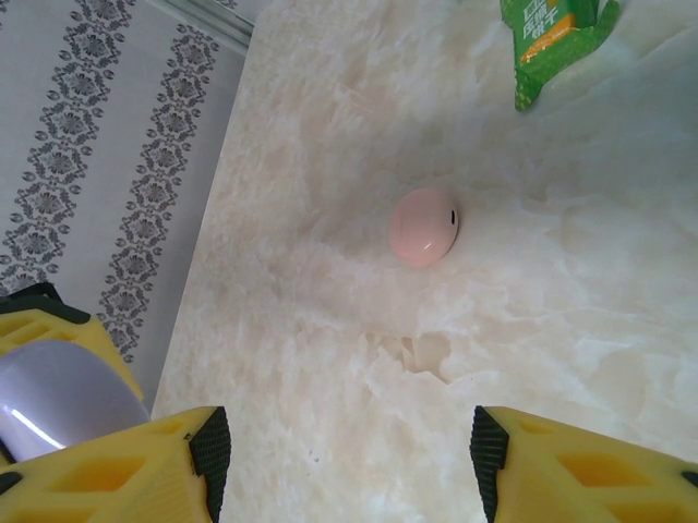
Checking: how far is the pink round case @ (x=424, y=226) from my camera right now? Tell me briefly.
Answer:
It's 255mm away.
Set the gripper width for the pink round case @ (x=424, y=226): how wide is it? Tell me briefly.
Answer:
I'd estimate 45mm.
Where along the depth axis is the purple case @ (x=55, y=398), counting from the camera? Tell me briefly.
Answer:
90mm or so.
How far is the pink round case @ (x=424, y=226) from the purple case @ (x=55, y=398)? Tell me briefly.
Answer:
About 204mm apart.
